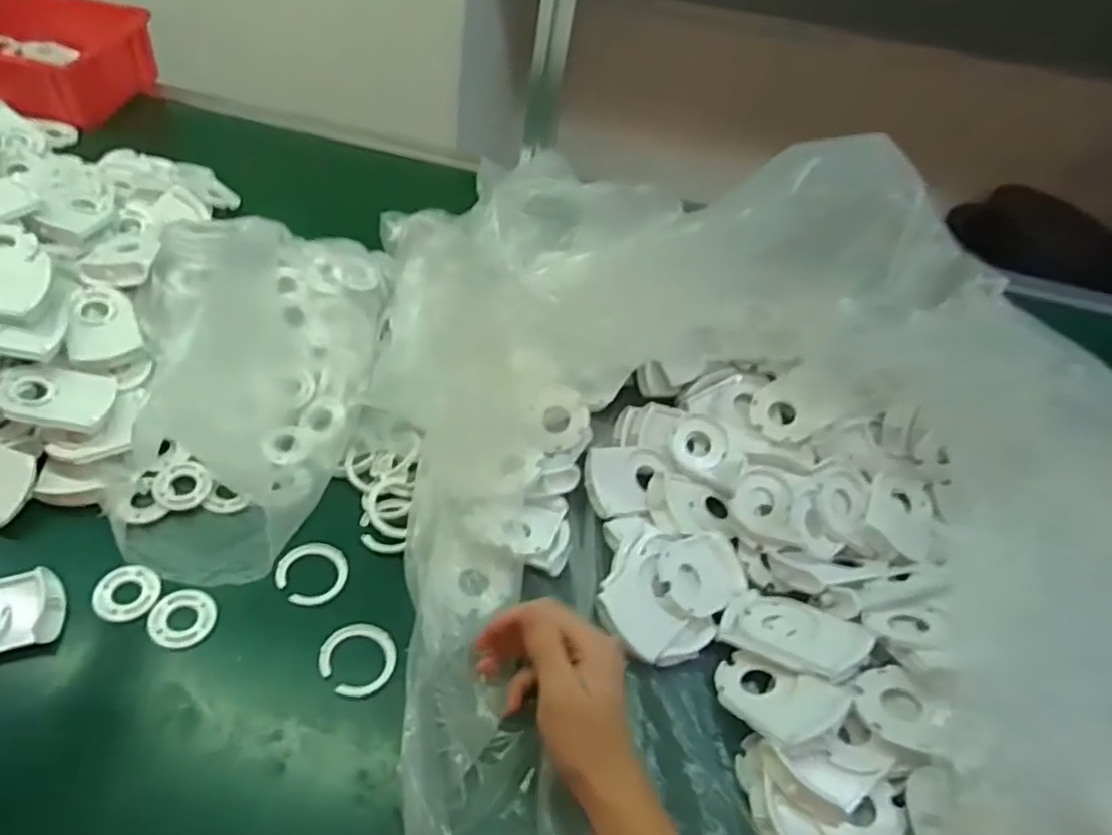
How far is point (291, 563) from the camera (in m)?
0.52
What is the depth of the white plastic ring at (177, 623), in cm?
48.8
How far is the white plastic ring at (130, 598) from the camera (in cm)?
49.6
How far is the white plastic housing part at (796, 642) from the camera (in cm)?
48.5
